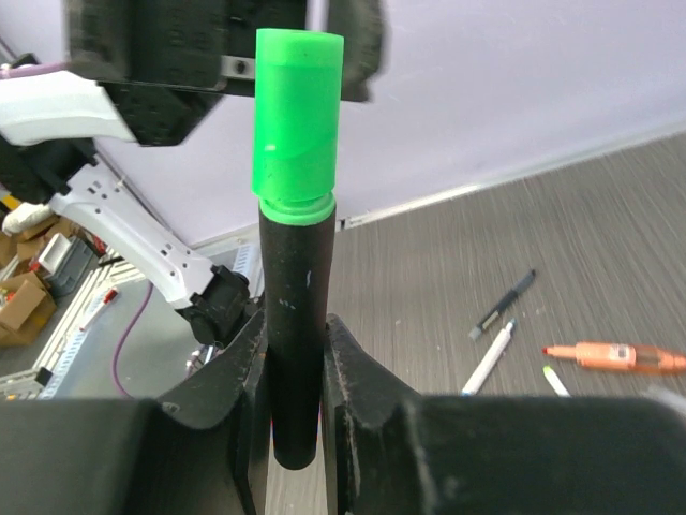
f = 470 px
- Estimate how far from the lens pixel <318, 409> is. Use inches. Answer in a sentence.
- Looking through the camera, pixel <318, 409> is about 4.9 in away.
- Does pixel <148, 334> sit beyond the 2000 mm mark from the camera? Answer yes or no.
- no
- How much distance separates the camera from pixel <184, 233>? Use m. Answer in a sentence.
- The distance from the camera to pixel <184, 233> is 0.936 m.
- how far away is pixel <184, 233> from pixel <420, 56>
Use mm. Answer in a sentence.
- As the crow flies, pixel <420, 56> to pixel <184, 233> is 562 mm.
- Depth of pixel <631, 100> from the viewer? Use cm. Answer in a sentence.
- Measured from the camera, pixel <631, 100> is 70.9 cm away.
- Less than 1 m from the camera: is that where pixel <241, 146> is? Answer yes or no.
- yes
